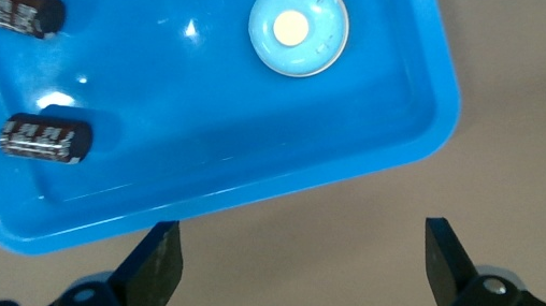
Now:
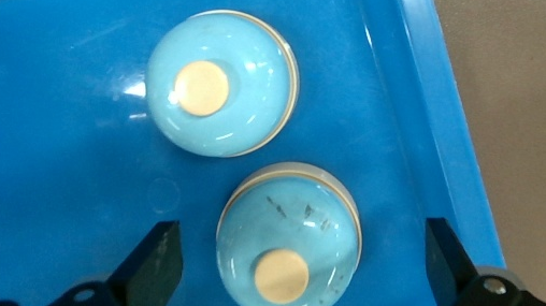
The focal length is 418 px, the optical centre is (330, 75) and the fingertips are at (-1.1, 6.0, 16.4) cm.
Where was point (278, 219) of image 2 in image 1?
out of view
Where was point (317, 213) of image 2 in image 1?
out of view
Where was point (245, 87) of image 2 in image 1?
out of view
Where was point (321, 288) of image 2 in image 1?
[317, 41]
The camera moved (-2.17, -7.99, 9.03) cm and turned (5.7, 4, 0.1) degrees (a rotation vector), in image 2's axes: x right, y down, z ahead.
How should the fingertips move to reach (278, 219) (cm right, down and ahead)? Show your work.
Match in image 1: out of view, so can't triangulate
Depth by eye ≈ 16.3 cm
Right of the camera = (x - centre x) × depth / focal length = (278 - 330) × 16.3 / 418 = -2.0 cm
Down from the camera = (y - centre y) × depth / focal length = (219 - 75) × 16.3 / 418 = 5.6 cm
From the fingertips = (right, down, depth) - fingertips = (-2.0, 5.6, 16.3) - (-1.1, 6.0, 16.4) = (-0.9, -0.4, -0.1) cm
If I closed now, would that point be between the fingertips? yes
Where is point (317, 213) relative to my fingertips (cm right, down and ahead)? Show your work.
Match in image 1: out of view, so can't triangulate
Depth by eye ≈ 16.6 cm
Right of the camera = (x - centre x) × depth / focal length = (317 - 330) × 16.6 / 418 = -0.5 cm
Down from the camera = (y - centre y) × depth / focal length = (213 - 75) × 16.6 / 418 = 5.5 cm
From the fingertips = (right, down, depth) - fingertips = (-0.5, 5.5, 16.6) - (-1.1, 6.0, 16.4) = (0.6, -0.5, 0.2) cm
If I closed now, would that point be between the fingertips? yes
